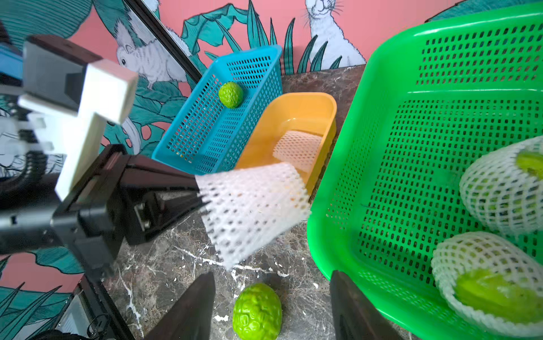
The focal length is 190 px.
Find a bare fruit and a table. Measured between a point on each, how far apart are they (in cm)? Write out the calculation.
Bare fruit: pixel (256, 312), depth ≈ 25.4 cm
Table: pixel (176, 265), depth ≈ 43.8 cm
Difference in the image plane ≈ 19.9 cm
Depth difference = 43.8 − 25.4 = 18.4 cm
Straight-line distance = √(difference in the image plane² + depth difference²) = √(19.9² + 18.4²) = 27.1 cm
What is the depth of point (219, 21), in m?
0.534
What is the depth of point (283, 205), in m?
0.173
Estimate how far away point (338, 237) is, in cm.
27.1
